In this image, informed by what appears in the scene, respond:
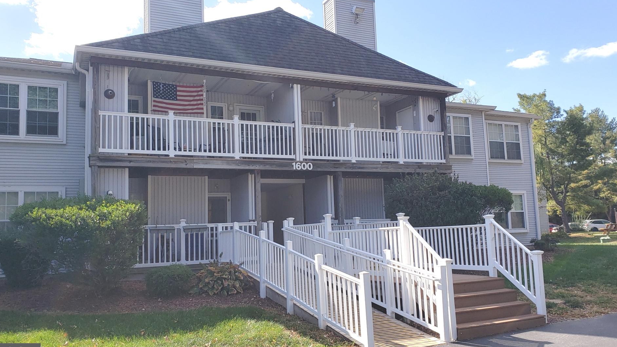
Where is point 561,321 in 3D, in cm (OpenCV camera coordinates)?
(426, 250, 802)

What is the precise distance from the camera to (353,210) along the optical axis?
15799 millimetres

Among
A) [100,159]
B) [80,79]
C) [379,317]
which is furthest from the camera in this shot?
[80,79]

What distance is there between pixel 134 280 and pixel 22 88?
628 centimetres

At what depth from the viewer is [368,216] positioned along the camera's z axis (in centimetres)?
1590

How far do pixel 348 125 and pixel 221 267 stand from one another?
26.1 ft

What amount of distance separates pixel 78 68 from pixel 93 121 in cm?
179

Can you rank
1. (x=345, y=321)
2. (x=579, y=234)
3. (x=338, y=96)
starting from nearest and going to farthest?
(x=345, y=321), (x=338, y=96), (x=579, y=234)

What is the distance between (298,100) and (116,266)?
681 centimetres

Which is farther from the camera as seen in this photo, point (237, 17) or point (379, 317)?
point (237, 17)

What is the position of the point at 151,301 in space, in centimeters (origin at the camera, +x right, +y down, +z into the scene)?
(-289, 236, 885)

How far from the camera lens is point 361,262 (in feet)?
27.2

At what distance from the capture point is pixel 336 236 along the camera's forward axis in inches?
407

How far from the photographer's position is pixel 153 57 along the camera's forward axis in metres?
11.7

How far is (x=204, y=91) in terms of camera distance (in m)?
13.7

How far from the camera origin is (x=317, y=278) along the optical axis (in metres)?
7.35

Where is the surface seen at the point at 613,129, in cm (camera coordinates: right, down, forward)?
(3274, -478, 5108)

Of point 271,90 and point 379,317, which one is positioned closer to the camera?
point 379,317

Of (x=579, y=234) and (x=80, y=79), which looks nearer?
(x=80, y=79)

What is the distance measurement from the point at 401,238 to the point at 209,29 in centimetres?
862

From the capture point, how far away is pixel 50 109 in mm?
13030

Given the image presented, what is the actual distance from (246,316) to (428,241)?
4.99 metres

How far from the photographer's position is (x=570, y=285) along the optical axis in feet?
36.2
